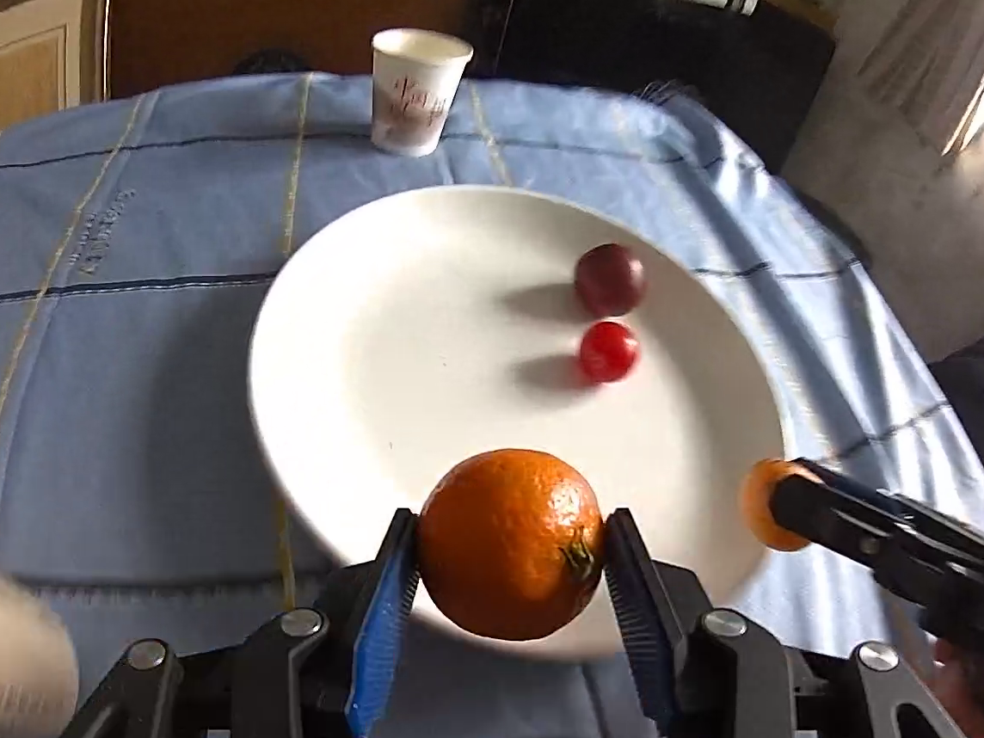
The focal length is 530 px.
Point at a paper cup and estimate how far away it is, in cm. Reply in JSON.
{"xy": [421, 64], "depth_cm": 30.3}
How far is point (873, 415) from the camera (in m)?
0.330
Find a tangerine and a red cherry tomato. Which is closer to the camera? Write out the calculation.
Tangerine: at (511, 526), depth ≈ 10.1 cm
Red cherry tomato: at (606, 356), depth ≈ 25.2 cm
Depths: 10.1 < 25.2
Closer to the camera: tangerine
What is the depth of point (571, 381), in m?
0.265
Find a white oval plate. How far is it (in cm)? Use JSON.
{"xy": [415, 341], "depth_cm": 25.3}
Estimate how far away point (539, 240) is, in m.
0.309
